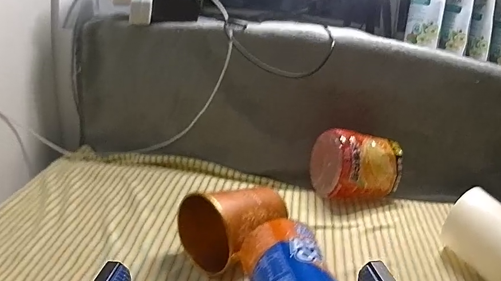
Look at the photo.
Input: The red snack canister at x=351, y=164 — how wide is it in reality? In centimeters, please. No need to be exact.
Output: Probably around 8 centimeters.
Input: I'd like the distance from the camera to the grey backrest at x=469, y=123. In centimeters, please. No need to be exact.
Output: The depth is 44 centimeters.
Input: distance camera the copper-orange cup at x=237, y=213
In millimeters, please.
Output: Estimated at 282 millimeters.
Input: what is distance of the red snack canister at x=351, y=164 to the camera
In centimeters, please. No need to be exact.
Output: Around 39 centimeters.
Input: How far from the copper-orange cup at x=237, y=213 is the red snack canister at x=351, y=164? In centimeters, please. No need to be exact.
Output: It's about 17 centimeters.
